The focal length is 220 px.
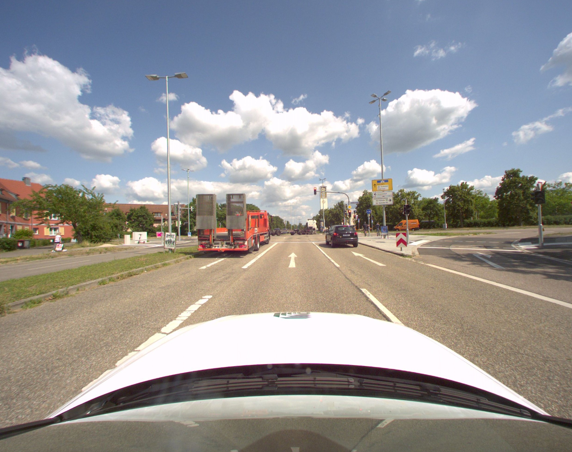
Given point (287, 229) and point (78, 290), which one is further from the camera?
point (287, 229)

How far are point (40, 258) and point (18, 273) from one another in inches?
265

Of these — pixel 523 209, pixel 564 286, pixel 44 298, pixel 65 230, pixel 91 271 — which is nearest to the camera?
pixel 44 298

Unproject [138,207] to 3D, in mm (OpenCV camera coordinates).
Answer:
(-45000, -5458, 69045)

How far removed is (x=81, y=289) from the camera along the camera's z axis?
5.70 metres

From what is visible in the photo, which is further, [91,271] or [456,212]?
[456,212]

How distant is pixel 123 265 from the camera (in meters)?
8.63

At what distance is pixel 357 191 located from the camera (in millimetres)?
23227

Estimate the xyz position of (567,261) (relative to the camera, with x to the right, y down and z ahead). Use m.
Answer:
(10.63, 1.32, 8.33)

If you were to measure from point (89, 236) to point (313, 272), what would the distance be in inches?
1306

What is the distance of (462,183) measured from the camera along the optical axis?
4692 cm

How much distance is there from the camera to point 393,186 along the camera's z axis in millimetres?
21829

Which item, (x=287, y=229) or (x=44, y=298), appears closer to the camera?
(x=44, y=298)

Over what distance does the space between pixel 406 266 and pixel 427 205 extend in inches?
2237

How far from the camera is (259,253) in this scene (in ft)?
42.5

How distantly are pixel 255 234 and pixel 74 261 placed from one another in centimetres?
1080

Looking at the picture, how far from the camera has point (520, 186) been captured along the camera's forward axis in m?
43.1

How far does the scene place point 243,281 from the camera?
6.59 meters

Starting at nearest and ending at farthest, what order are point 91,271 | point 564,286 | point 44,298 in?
point 44,298, point 564,286, point 91,271

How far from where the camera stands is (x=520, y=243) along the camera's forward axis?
14.6 meters

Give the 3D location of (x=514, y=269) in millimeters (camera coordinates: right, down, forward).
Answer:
(7549, 1409, 7306)

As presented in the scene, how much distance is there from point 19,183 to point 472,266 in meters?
59.8

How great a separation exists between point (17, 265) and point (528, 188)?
69940mm
